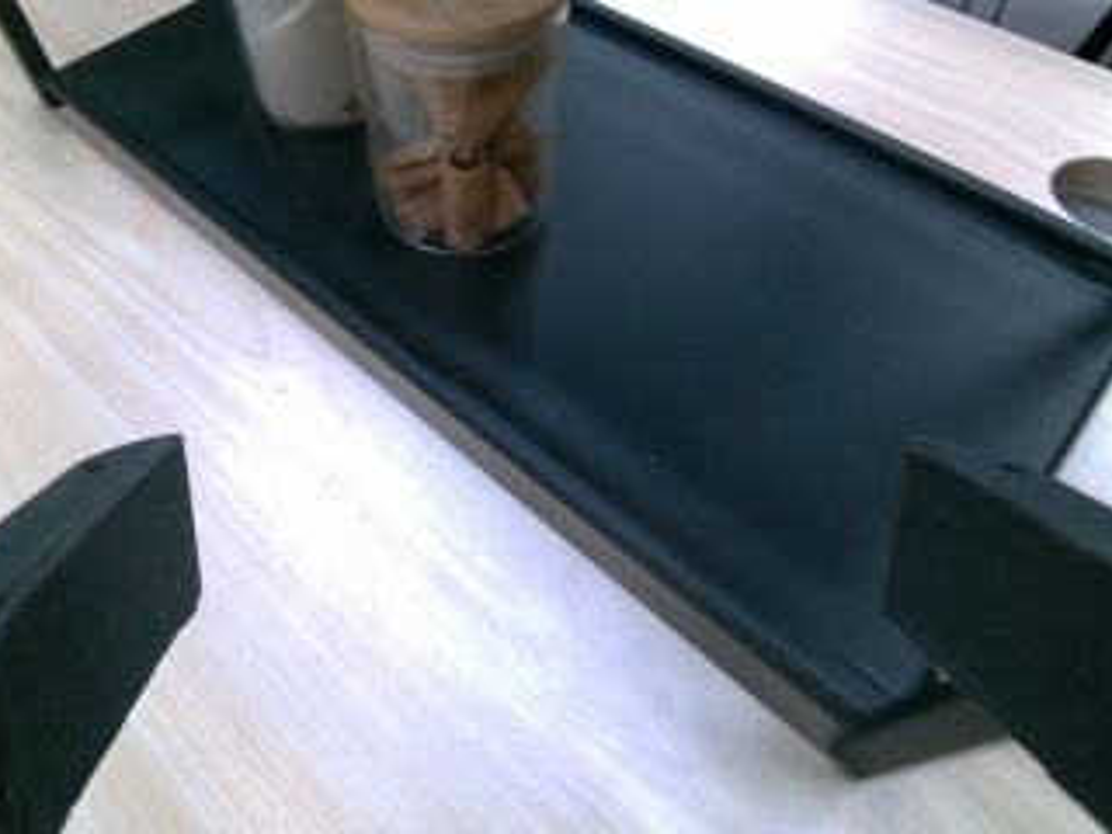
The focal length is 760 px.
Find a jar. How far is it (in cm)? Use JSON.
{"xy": [456, 60], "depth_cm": 20.5}
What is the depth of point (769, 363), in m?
0.241
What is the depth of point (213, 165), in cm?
29.5
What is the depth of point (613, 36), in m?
0.342
